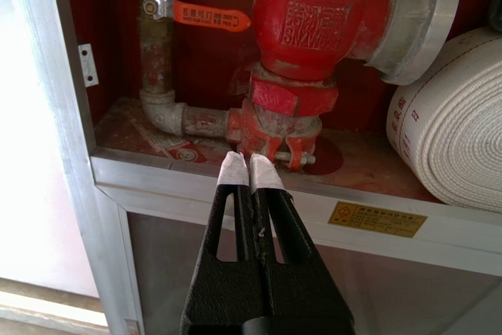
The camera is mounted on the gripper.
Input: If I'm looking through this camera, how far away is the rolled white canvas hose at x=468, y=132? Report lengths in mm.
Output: 299 mm
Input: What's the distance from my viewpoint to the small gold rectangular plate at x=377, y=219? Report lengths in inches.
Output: 13.2 in
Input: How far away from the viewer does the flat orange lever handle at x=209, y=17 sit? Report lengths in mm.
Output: 281 mm
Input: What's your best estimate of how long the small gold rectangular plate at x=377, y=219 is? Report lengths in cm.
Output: 9.3 cm
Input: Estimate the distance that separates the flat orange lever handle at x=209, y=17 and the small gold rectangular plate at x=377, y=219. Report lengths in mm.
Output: 262 mm
